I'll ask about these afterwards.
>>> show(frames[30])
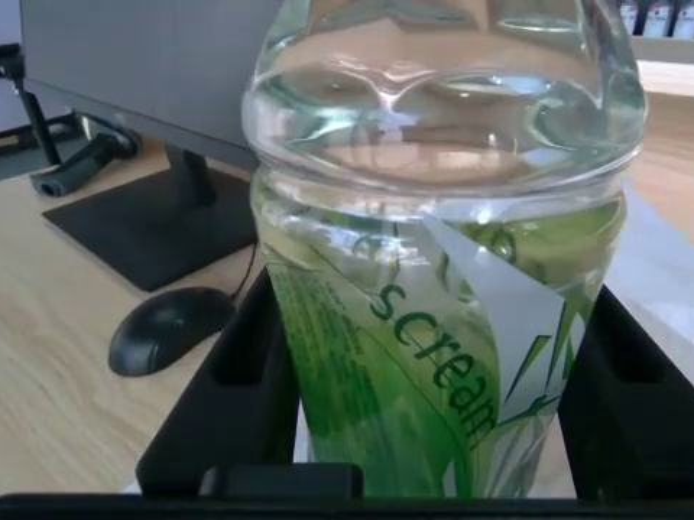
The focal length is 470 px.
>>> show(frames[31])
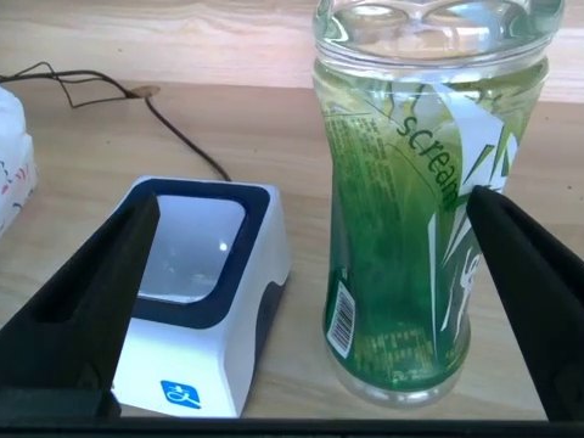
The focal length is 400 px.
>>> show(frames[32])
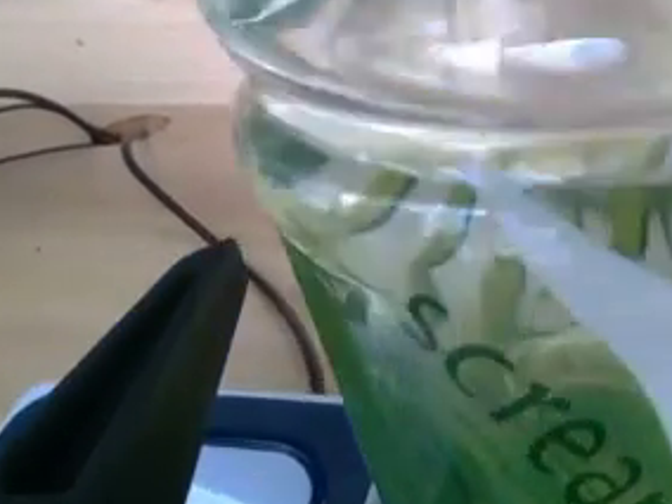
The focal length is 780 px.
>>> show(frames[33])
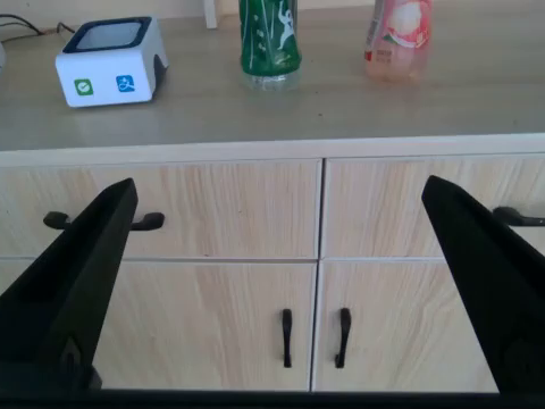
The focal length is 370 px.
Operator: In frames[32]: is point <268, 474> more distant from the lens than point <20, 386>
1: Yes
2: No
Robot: 2
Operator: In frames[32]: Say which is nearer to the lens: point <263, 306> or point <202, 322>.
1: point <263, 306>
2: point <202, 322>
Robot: 2
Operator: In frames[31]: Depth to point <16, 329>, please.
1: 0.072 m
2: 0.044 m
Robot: 1
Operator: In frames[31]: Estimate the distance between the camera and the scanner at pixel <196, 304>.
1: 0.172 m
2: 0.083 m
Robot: 1
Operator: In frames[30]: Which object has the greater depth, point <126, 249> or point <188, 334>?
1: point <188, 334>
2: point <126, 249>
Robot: 2
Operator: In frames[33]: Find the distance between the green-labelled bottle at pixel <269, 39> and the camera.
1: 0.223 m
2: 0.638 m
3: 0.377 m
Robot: 3
